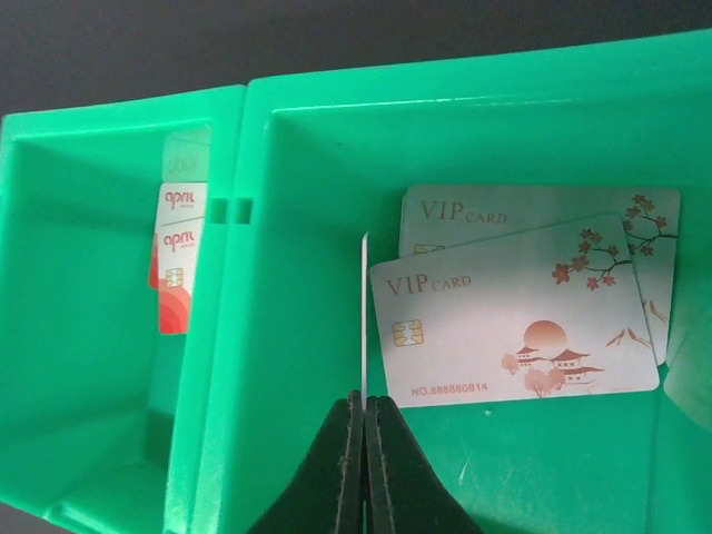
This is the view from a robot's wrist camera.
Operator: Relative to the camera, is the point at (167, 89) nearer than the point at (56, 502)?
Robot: no
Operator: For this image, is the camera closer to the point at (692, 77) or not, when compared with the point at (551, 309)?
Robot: yes
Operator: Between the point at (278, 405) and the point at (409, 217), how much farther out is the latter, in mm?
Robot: Subtracting the depth of the point at (278, 405) from that of the point at (409, 217) gives 42 mm.
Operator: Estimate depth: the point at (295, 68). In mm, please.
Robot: From where the picture was taken, the point at (295, 68) is about 207 mm away.
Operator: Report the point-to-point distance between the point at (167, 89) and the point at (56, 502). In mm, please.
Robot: distance from the point at (167, 89) to the point at (56, 502) is roughly 214 mm
